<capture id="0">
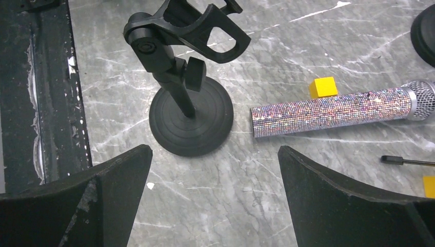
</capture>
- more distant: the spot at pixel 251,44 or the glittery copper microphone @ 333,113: The spot at pixel 251,44
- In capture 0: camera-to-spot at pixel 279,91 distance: 31 cm
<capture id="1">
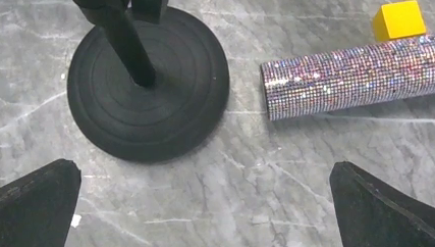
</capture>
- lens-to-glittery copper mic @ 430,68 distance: 27 cm
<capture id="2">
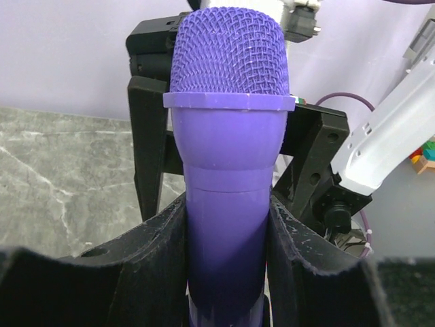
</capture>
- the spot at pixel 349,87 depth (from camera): 62 cm
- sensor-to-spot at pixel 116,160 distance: 50 cm
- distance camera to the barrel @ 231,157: 10 cm
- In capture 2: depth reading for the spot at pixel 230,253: 11 cm
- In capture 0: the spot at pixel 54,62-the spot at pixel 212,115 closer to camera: The spot at pixel 212,115
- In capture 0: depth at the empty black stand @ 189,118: 30 cm
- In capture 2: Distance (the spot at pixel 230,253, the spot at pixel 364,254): 43 cm
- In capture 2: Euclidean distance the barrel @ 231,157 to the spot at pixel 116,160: 44 cm
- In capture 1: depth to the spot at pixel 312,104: 28 cm
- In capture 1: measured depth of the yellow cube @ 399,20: 29 cm
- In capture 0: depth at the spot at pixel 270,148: 29 cm
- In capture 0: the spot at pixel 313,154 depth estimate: 29 cm
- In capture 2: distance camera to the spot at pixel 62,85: 56 cm
